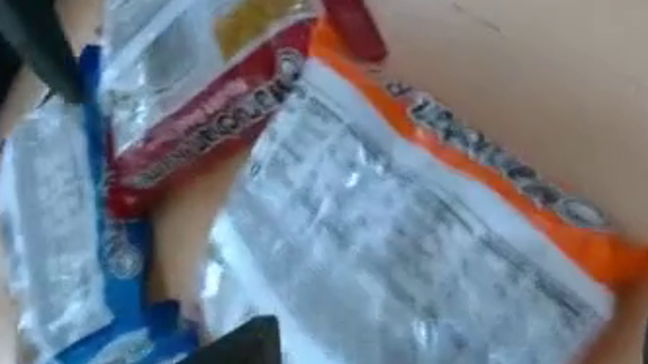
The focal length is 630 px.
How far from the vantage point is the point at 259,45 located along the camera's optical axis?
24.0 cm

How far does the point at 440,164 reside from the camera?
0.153 metres

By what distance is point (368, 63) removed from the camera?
0.749 feet

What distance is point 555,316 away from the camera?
13.1 centimetres

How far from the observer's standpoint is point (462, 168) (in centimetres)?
14.9

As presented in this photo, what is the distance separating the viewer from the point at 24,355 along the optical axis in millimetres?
335

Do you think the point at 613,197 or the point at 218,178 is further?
the point at 218,178

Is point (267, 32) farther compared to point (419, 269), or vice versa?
point (267, 32)

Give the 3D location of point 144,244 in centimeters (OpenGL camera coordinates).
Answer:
(-7.9, -2.9, -29.6)

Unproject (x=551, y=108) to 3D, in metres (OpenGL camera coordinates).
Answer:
(0.064, 0.021, -0.172)

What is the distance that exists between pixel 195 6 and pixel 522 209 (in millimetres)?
173

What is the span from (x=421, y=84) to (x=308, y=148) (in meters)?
0.054

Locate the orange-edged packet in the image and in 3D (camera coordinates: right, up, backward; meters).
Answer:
(417,265), at (0.022, -0.020, -0.145)

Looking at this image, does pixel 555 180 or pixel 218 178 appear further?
pixel 218 178

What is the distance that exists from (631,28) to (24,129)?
30.4 cm

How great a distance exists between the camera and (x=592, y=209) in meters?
0.148

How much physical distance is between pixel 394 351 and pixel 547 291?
1.47 inches

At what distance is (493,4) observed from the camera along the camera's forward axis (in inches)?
7.75
